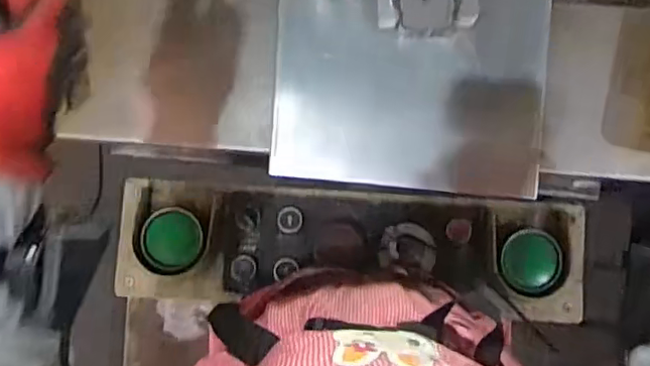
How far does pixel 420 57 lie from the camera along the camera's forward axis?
586 mm

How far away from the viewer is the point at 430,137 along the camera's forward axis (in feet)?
1.938

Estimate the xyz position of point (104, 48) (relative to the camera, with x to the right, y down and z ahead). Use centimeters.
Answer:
(-21.3, -13.0, 59.6)

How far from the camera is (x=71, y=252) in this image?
1.177ft

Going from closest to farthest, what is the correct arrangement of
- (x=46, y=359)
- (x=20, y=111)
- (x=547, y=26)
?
(x=20, y=111)
(x=46, y=359)
(x=547, y=26)

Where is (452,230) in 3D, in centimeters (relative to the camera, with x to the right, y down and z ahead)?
(15.4, 5.7, 71.2)

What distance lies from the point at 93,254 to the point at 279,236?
1.214 ft

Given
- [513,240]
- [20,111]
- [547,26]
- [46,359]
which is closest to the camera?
[20,111]

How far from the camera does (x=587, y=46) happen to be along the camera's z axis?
57.8 cm

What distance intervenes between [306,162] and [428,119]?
0.129 m

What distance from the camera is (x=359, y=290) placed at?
544mm

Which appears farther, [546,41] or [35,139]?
[546,41]

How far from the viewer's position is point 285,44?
59.4 centimetres

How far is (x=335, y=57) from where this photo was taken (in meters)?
0.595

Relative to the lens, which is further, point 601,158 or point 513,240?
point 513,240

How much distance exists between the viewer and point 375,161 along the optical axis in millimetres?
600

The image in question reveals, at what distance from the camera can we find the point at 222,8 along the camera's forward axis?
0.598 m

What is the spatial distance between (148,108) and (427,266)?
35.9 centimetres

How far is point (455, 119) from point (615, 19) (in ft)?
0.603

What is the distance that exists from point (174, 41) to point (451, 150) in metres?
0.295

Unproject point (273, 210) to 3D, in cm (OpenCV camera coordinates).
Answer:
(-6.2, 3.3, 73.0)

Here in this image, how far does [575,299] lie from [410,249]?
0.212 metres

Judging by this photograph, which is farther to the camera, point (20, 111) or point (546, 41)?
point (546, 41)
